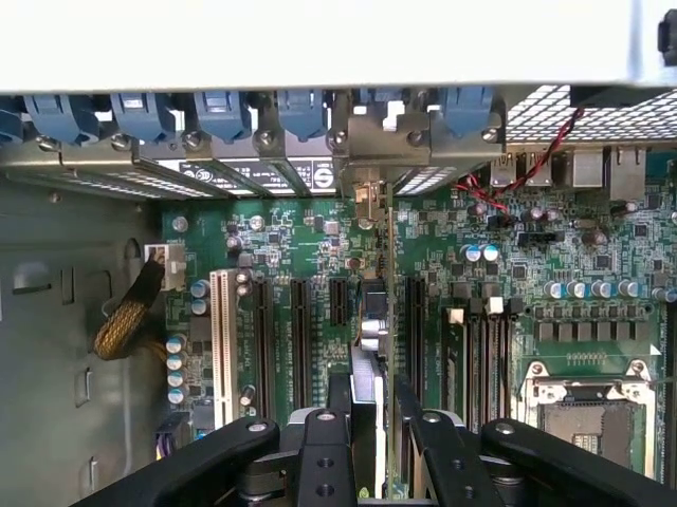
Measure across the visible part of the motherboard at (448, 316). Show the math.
Physical span ≈ 27.5 cm
Edge pixels: (166, 316), (669, 316)
Span in pixels = 669 - 166 = 503 px
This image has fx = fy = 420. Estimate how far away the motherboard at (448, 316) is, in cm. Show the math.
Distance from the camera = focal length × physical span / span in pixels = 420 × 27.5 / 503 = 23.0 cm
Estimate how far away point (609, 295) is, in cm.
21.5
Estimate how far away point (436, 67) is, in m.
0.071
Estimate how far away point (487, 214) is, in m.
0.222
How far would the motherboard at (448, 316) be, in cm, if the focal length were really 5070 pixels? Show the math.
Distance from the camera = focal length × physical span / span in pixels = 5070 × 27.5 / 503 = 277.2 cm
